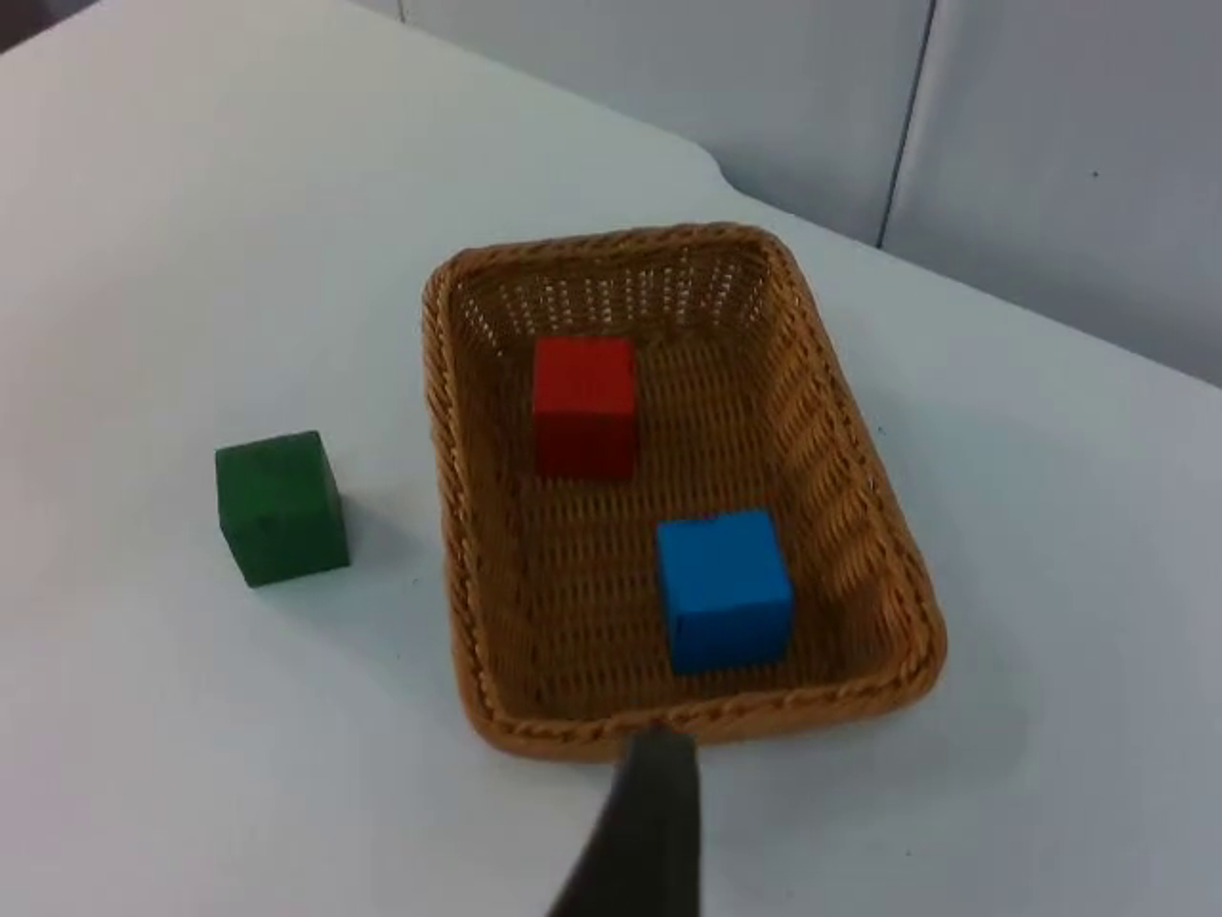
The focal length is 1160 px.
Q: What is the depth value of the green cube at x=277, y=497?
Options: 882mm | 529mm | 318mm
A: 529mm
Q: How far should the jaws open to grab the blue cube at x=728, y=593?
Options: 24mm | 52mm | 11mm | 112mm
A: 52mm
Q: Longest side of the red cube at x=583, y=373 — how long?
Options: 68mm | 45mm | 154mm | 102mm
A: 68mm
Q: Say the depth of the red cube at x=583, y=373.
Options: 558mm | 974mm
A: 558mm
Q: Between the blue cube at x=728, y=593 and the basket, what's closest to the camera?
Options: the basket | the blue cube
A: the blue cube
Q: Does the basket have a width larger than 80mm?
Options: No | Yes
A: Yes
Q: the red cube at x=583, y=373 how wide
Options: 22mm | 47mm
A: 47mm
